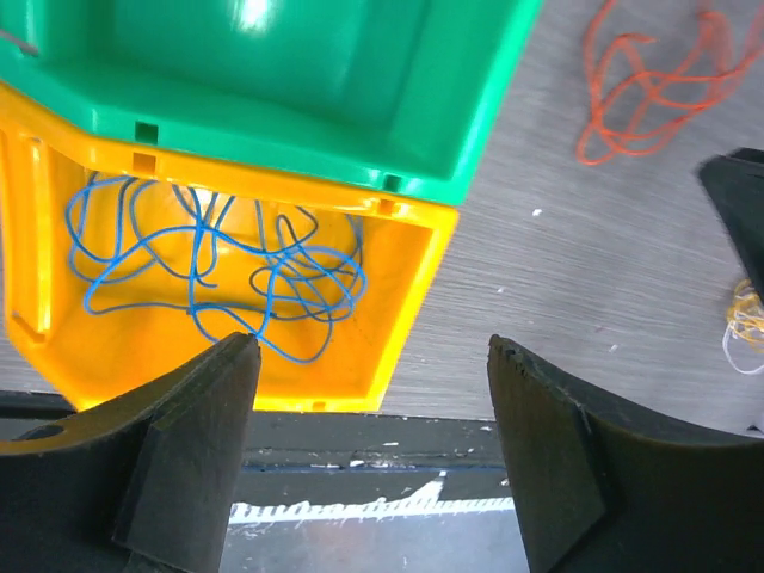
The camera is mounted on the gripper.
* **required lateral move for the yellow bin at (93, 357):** left
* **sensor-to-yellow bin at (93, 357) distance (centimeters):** 21
